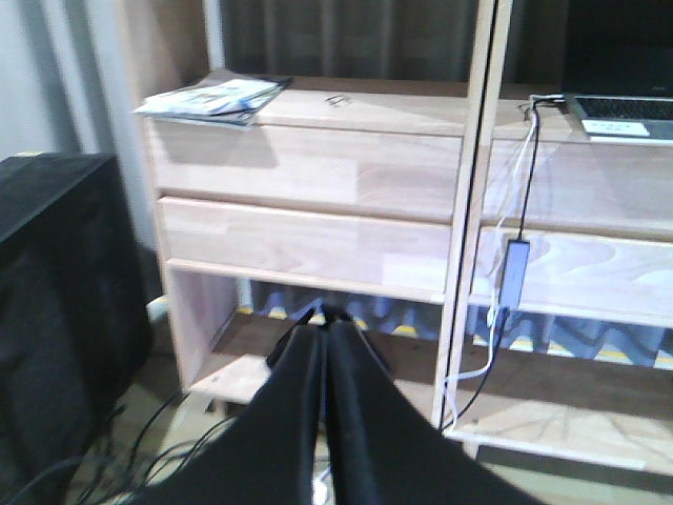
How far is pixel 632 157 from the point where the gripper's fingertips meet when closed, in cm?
77.2

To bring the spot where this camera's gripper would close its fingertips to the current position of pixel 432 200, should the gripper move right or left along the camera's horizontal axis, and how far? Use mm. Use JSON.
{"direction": "right", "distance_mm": 181}

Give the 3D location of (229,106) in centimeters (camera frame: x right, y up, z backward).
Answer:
(-15.9, 20.9, -87.2)

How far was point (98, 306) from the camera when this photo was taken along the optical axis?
3.945ft

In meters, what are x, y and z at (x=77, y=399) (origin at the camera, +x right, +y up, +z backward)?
(-0.534, -0.362, -1.130)

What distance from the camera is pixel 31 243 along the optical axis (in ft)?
3.143

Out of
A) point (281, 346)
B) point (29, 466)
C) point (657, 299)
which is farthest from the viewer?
point (281, 346)

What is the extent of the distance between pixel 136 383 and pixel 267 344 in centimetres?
37.3

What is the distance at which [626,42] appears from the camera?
83.6cm

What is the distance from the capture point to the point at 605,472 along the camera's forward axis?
109.8cm

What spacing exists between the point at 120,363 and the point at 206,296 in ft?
0.952

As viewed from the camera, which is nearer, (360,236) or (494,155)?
(494,155)

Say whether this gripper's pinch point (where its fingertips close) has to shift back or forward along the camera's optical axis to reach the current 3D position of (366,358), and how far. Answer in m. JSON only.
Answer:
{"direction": "back", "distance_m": 0.024}

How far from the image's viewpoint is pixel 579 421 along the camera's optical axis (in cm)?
103.2

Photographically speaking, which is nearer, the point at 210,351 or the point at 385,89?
the point at 385,89

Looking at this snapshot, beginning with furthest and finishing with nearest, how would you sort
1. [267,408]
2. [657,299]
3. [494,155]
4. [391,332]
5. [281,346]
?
[391,332]
[281,346]
[657,299]
[494,155]
[267,408]

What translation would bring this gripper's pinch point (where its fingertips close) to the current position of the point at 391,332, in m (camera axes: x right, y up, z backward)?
(0.177, -0.238, -1.248)

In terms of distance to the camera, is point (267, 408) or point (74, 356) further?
point (74, 356)

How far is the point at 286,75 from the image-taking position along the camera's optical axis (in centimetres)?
123.7

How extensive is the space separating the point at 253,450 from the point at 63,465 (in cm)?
120.6

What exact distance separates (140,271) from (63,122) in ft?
1.519

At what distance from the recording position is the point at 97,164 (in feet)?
3.953

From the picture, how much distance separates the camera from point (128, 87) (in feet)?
2.999

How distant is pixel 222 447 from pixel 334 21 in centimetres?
105.8

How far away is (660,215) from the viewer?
77.3 centimetres

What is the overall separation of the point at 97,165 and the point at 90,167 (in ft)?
0.059

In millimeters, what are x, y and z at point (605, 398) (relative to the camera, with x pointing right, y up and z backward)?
(578, -343, -1078)
